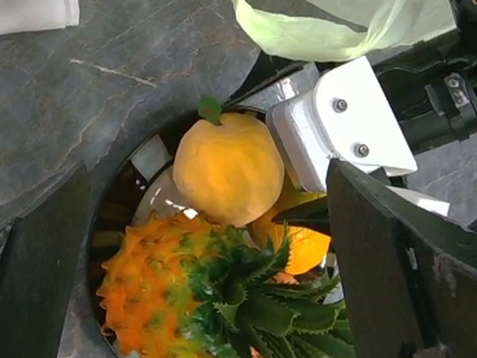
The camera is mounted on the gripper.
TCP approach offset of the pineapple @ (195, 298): 1.8 cm
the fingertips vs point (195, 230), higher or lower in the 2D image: higher
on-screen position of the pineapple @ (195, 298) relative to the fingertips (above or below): below
